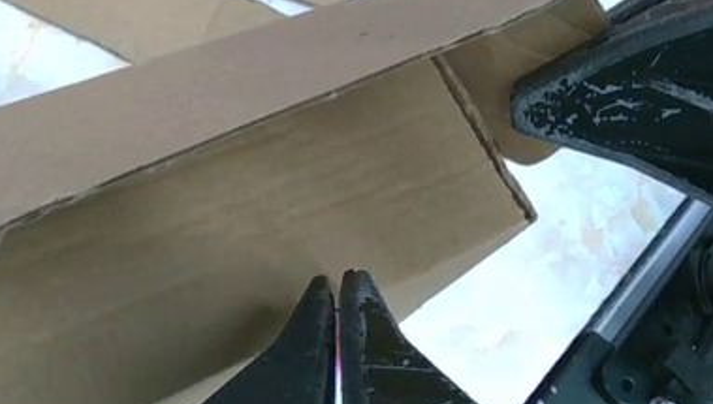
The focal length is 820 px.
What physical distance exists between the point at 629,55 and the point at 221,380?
104 millimetres

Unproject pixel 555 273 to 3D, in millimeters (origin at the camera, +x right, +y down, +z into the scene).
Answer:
(99, 36, 408)

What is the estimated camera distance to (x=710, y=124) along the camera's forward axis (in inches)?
6.28

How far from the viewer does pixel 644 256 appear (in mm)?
430

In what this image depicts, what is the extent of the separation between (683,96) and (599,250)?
27.4 centimetres

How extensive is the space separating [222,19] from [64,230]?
252mm

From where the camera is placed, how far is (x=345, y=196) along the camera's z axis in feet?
0.554

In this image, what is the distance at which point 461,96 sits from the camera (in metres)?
0.187

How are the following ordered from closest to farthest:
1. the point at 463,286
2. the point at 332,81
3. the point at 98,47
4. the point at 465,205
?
the point at 332,81
the point at 465,205
the point at 98,47
the point at 463,286

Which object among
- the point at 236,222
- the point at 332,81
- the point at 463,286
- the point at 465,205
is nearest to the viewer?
the point at 332,81

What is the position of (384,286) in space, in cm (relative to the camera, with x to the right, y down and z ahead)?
(0.6, 1.7, 16.8)

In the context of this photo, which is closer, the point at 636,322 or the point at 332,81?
the point at 332,81

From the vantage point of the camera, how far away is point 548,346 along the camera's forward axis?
0.395 meters

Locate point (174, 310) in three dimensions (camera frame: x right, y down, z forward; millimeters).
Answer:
(-34, 20, 149)

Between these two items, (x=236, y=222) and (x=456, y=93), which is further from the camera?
(x=456, y=93)

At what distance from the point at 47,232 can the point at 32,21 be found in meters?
0.239

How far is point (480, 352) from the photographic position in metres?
0.380

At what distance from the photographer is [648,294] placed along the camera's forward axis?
419mm

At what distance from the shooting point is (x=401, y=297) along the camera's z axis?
17.4cm

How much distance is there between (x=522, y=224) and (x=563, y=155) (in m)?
0.255

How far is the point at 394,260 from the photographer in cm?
17.1

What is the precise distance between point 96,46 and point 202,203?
22.8 cm

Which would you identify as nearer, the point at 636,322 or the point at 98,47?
the point at 98,47
